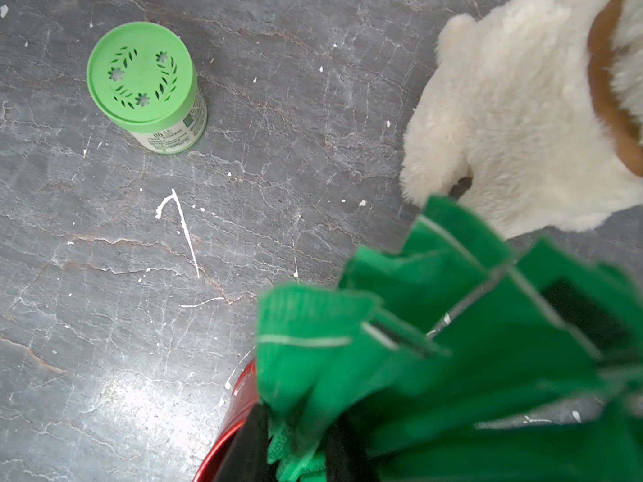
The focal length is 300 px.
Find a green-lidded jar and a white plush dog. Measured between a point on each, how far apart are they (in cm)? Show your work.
Green-lidded jar: at (143, 87), depth ≈ 19.7 cm
White plush dog: at (507, 125), depth ≈ 16.9 cm
Gap in the image plane ≈ 22.0 cm
Depth gap = 19.7 - 16.9 = 2.8 cm
Distance = √(gap in the image plane² + depth gap²) = √(22.0² + 2.8²) = 22.2 cm
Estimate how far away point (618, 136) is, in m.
0.14
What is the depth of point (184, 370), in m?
0.23
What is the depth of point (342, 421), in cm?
8.1
